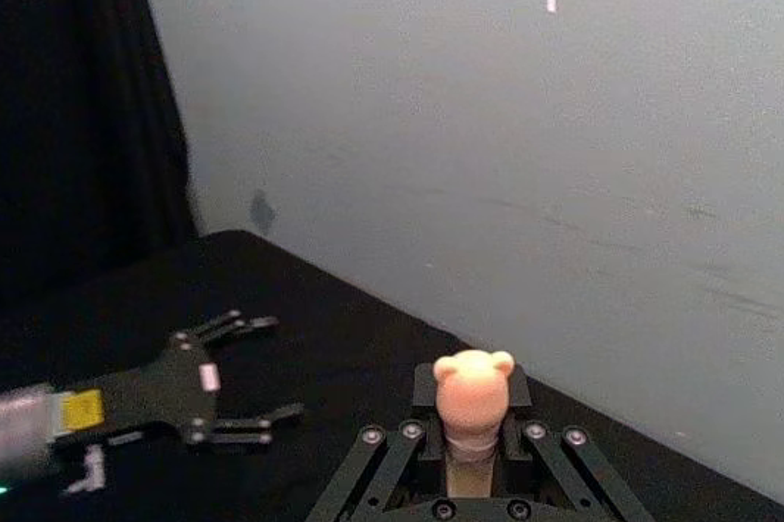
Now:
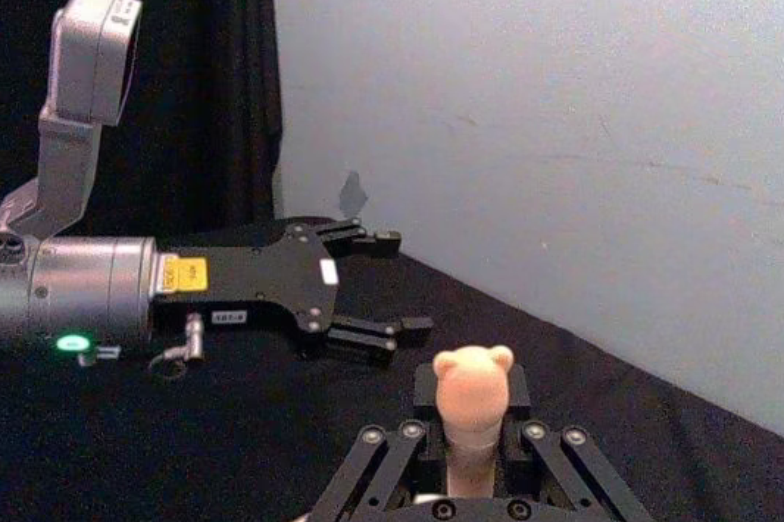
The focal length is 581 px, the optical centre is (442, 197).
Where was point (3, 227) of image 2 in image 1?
out of view
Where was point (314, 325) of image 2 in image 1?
[197, 436]
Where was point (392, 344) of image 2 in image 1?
[267, 437]
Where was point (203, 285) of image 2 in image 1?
[98, 419]
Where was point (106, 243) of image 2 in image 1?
[1, 401]
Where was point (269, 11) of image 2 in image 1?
[152, 31]
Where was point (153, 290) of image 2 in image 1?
[53, 435]
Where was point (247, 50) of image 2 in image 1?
[136, 75]
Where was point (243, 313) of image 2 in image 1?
[136, 433]
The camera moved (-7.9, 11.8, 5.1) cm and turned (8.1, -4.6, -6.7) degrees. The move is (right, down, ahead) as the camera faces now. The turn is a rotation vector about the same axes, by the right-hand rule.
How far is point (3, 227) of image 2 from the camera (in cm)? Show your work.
Same point in image 1: out of view, so can't triangulate
Estimated depth ≈ 25.3 cm
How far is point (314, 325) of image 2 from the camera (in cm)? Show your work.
Same point in image 1: (197, 436)
Lens distortion: small
With the camera's turn undone = (197, 436) rotated by (-8.1, 4.6, 6.7) degrees = (204, 499)
Shift in y = 499 − 325 = 174 px
Pixels from centre = 499 − 197 = 302 px
Depth = (focal length × move down − pixels from centre × move ahead) ÷ shift = (581 × 11.8 − 302 × 5.1) ÷ 174 = (6855.8 − 1540.2) ÷ 174 = 5315.6 ÷ 174 = 30.5 cm
